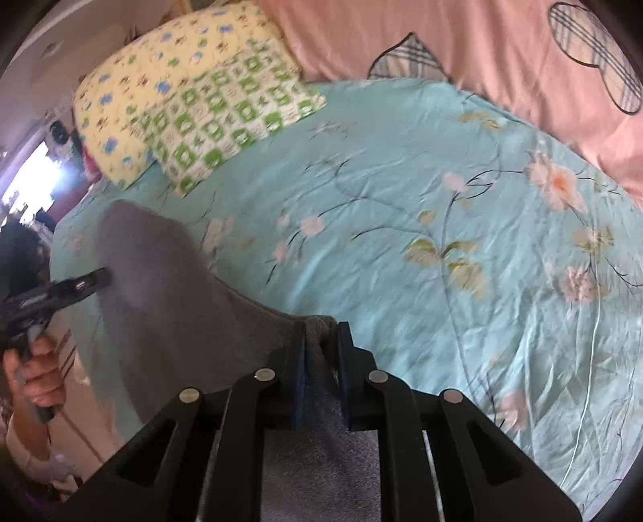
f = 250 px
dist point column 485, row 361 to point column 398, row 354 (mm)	70
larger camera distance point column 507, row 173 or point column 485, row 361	point column 507, row 173
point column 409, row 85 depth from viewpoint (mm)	327
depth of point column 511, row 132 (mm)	250
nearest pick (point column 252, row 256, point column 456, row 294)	point column 456, row 294
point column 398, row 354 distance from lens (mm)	165
